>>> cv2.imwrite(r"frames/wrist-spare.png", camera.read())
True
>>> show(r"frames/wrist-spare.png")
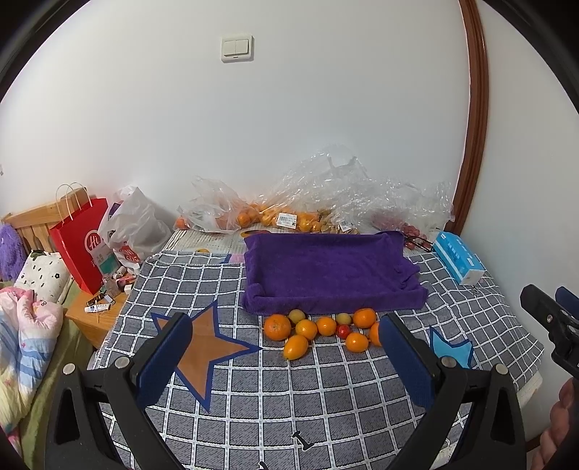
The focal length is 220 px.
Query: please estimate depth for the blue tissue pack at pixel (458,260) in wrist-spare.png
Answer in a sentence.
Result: Measured from the camera, the blue tissue pack at pixel (458,260) in wrist-spare.png is 17.0 inches away.
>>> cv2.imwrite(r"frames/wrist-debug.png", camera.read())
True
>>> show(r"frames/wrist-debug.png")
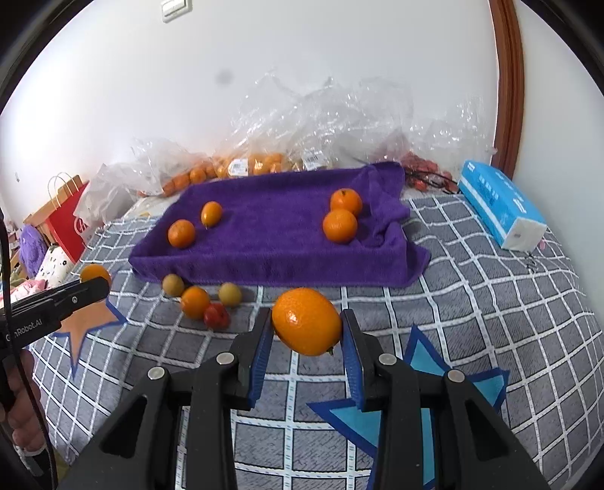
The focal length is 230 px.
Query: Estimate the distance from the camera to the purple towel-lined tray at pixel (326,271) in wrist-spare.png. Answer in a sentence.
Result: The distance between the lens and the purple towel-lined tray at pixel (326,271) in wrist-spare.png is 18.4 inches.
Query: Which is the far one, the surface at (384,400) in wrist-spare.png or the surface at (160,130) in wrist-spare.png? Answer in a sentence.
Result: As for the surface at (384,400) in wrist-spare.png and the surface at (160,130) in wrist-spare.png, the farther away is the surface at (160,130) in wrist-spare.png.
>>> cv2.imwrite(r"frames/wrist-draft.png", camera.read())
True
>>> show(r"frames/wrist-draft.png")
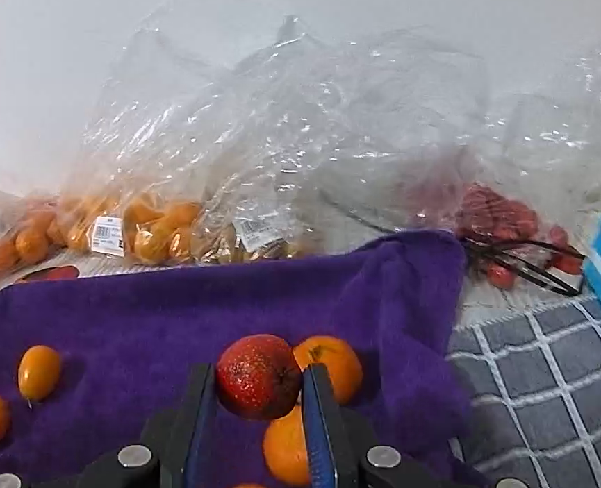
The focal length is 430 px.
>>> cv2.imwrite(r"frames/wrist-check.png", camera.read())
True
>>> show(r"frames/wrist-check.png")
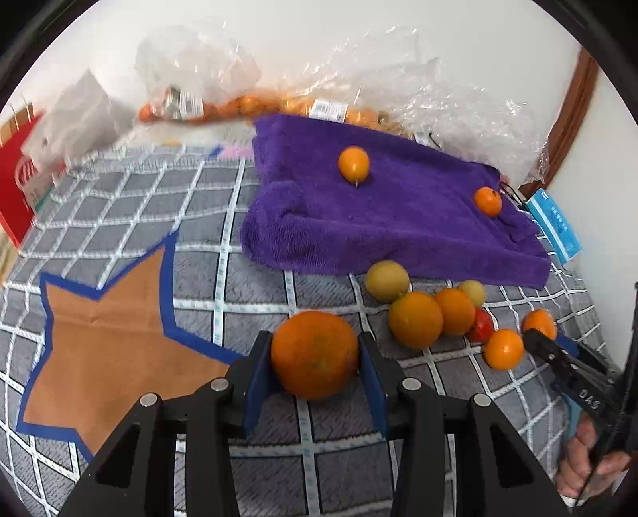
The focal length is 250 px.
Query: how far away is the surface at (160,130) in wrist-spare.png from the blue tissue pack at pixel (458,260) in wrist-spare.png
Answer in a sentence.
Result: The blue tissue pack at pixel (458,260) in wrist-spare.png and the surface at (160,130) in wrist-spare.png sit about 35.9 inches from each other.
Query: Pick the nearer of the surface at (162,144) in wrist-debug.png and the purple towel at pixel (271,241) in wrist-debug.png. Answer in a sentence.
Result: Between the purple towel at pixel (271,241) in wrist-debug.png and the surface at (162,144) in wrist-debug.png, the nearer to the camera turns out to be the purple towel at pixel (271,241) in wrist-debug.png.
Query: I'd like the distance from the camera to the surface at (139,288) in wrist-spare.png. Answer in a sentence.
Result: The camera is separated from the surface at (139,288) in wrist-spare.png by 15.3 inches.
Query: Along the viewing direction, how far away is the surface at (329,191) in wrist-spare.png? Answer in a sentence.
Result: The depth of the surface at (329,191) in wrist-spare.png is 23.5 inches.
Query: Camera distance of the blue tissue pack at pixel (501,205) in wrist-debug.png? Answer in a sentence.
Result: The distance between the lens and the blue tissue pack at pixel (501,205) in wrist-debug.png is 8.6 inches.
